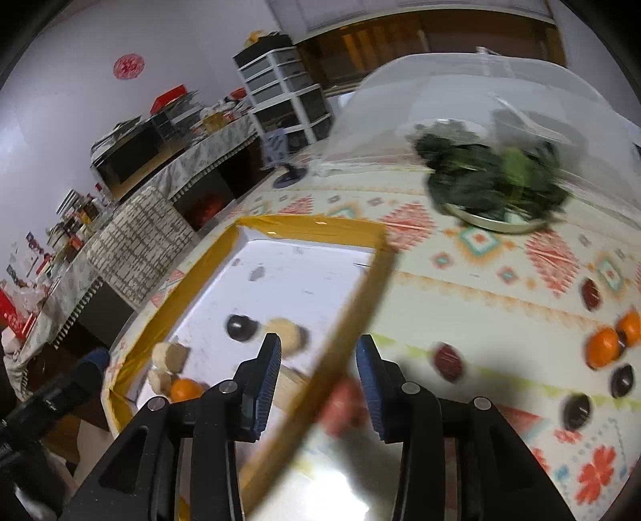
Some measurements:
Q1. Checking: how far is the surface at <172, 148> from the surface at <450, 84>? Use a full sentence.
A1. The actual distance between the surface at <172, 148> and the surface at <450, 84> is close to 132.2 cm.

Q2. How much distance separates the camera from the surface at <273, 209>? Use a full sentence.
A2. By my estimate, the surface at <273, 209> is 41.8 cm from the camera.

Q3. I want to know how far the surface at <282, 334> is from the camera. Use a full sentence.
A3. Seen from the camera, the surface at <282, 334> lies at a depth of 20.0 cm.

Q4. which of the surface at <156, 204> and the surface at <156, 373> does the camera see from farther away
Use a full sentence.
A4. In this photo, of the surface at <156, 204> and the surface at <156, 373>, the more distant one is the surface at <156, 204>.

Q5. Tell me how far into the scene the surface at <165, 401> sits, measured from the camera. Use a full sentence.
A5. The picture puts the surface at <165, 401> at a depth of 6.4 cm.

